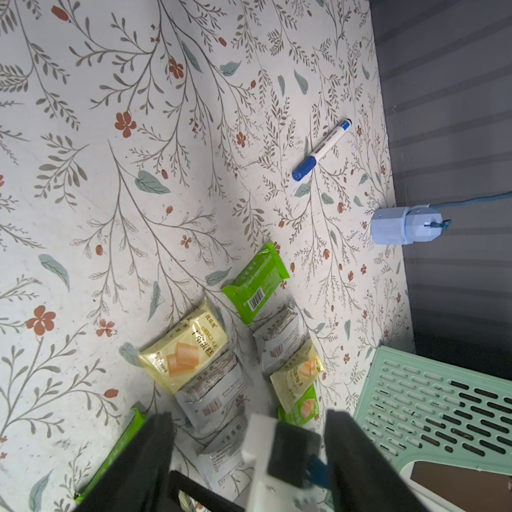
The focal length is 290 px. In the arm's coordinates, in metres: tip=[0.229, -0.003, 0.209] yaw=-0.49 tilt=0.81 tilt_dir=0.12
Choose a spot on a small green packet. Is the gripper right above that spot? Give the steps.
Small green packet: at (304, 411)
Where the gripper would land: (91, 318)
Offset right in the picture: about 0.254 m
Offset up in the picture: about -0.153 m
Picture right, in the arm's axes = (cos(yaw), sin(yaw)) = (cos(-0.49), sin(-0.49)) = (0.882, -0.471)
Picture up, in the arm's axes = (-sin(yaw), cos(yaw)) = (0.471, 0.882)
Move = offset right * picture right + offset up * picture up = 0.254 * (0.882, -0.471) + (-0.153) * (0.471, 0.882) = (0.152, -0.255) m
Target = tip + move = (0.229, -0.003) + (0.152, -0.255) = (0.381, -0.258) m
Distance to move = sqrt(0.152^2 + (-0.255)^2) = 0.297 m
Lined up (within 0.02 m)? 0.297 >= 0.02, so no
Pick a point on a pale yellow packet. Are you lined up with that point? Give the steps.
Pale yellow packet: at (185, 349)
Where the gripper would land: (91, 318)
Offset right in the picture: about 0.076 m
Offset up in the picture: about -0.036 m
Picture right, in the arm's axes = (cos(yaw), sin(yaw)) = (cos(-0.49), sin(-0.49)) = (0.882, -0.471)
Picture up, in the arm's axes = (-sin(yaw), cos(yaw)) = (0.471, 0.882)
Move = offset right * picture right + offset up * picture up = 0.076 * (0.882, -0.471) + (-0.036) * (0.471, 0.882) = (0.050, -0.068) m
Target = tip + move = (0.229, -0.003) + (0.050, -0.068) = (0.279, -0.071) m
Distance to move = sqrt(0.050^2 + (-0.068)^2) = 0.084 m
Lined up (within 0.02 m)? 0.084 >= 0.02, so no
